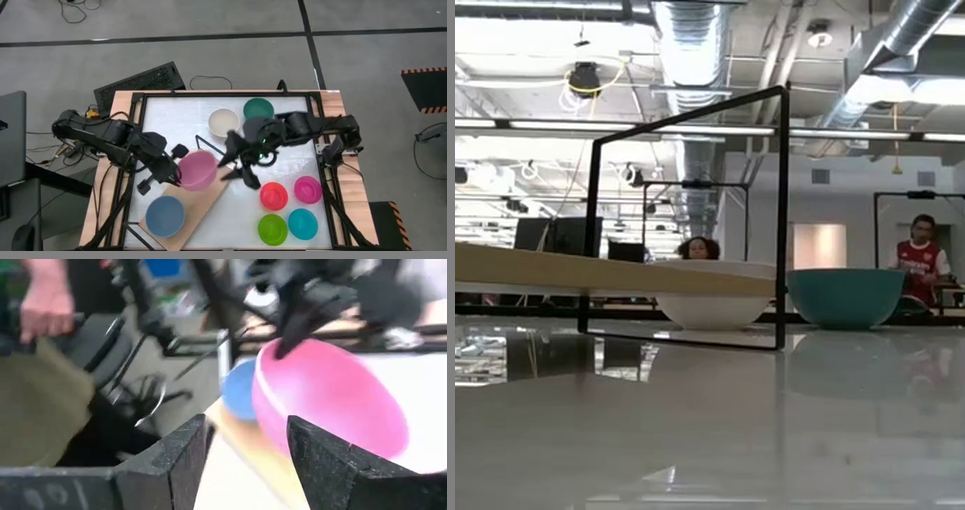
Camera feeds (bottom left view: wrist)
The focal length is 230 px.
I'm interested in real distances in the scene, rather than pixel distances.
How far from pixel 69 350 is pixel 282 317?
165.1cm

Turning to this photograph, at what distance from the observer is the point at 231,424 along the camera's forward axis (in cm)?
51.5

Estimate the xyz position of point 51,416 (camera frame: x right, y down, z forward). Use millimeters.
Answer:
(-466, 79, 592)

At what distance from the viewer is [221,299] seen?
1.785ft

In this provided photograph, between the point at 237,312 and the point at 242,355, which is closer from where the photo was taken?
the point at 237,312

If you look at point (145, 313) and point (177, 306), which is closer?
point (145, 313)

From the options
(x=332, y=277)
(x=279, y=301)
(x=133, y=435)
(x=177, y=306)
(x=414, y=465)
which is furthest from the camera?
(x=177, y=306)

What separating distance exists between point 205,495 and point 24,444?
46.4cm

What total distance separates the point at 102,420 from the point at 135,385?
49.94 inches

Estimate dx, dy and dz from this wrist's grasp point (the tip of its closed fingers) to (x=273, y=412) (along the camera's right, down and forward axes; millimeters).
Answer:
(25, 1, 60)

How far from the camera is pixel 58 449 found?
0.62 meters

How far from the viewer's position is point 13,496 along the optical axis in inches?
1.36

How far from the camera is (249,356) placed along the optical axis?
26.90 inches

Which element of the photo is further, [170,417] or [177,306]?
[177,306]

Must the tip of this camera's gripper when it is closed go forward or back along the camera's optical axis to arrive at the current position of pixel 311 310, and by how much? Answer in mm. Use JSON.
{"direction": "forward", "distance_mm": 97}

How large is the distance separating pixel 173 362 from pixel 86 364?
3.178 ft

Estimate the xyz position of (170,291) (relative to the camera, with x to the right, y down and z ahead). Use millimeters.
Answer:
(-661, -1137, 2671)

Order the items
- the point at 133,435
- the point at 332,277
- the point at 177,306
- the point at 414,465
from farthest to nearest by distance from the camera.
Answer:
the point at 177,306
the point at 133,435
the point at 414,465
the point at 332,277

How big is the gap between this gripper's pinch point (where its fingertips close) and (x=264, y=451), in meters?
0.37

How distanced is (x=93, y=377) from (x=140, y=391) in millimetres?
673

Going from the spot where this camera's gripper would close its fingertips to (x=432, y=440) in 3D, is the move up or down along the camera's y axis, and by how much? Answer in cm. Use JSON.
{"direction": "down", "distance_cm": 8.2}

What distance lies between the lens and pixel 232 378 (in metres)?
0.48

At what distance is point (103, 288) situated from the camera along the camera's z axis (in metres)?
2.87

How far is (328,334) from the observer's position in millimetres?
624

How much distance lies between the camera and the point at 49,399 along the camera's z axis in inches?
23.01

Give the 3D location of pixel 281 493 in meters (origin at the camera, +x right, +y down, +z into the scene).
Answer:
(0.099, 0.192, 0.399)
